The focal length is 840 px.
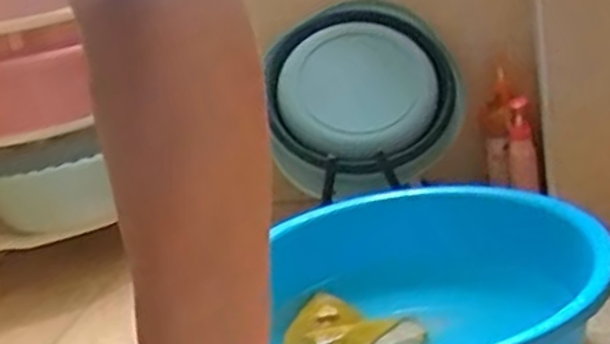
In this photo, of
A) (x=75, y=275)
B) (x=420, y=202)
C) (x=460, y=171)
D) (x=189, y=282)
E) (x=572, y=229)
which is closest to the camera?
(x=189, y=282)

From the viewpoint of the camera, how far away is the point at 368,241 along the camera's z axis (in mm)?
1390

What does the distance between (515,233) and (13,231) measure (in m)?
0.908

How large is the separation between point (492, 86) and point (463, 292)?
51.0 centimetres

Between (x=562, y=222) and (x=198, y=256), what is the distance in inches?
33.25

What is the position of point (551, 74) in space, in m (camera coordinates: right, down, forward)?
(0.405, -0.159, 1.378)

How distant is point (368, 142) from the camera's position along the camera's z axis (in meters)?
1.490

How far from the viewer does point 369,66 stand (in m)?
1.549

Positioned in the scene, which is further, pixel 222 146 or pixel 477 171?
pixel 477 171

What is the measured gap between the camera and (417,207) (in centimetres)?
132.5

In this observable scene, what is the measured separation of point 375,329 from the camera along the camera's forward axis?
1116 mm

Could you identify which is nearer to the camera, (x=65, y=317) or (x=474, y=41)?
(x=65, y=317)

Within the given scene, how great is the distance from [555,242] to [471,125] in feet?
1.904

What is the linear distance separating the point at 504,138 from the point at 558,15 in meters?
0.271

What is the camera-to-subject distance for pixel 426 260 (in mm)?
1305

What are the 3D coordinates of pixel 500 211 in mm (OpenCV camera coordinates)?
(279, 56, 1199)

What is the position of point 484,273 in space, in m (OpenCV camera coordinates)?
(0.259, 0.146, 1.214)

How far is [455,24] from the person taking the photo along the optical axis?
1.767m

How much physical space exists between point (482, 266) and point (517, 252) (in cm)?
6.9

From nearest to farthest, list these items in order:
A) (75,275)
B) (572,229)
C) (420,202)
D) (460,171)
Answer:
1. (572,229)
2. (420,202)
3. (75,275)
4. (460,171)

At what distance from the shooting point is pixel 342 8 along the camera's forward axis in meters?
1.607

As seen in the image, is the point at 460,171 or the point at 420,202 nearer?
the point at 420,202

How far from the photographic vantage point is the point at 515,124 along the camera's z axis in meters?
1.489
